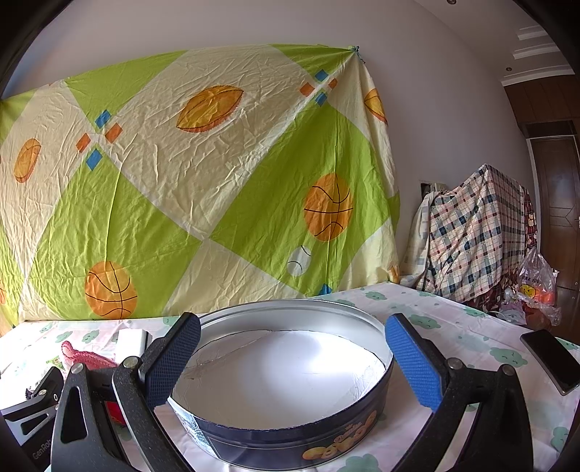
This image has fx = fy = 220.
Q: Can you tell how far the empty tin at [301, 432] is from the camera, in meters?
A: About 0.110 m.
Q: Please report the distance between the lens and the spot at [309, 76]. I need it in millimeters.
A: About 465 mm.
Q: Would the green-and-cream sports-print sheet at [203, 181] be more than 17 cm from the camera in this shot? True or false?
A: True.
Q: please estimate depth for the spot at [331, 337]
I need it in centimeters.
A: About 33.7 cm.
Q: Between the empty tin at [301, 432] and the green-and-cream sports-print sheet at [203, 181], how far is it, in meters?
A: About 0.443 m.
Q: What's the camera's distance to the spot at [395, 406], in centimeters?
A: About 17.7 cm.
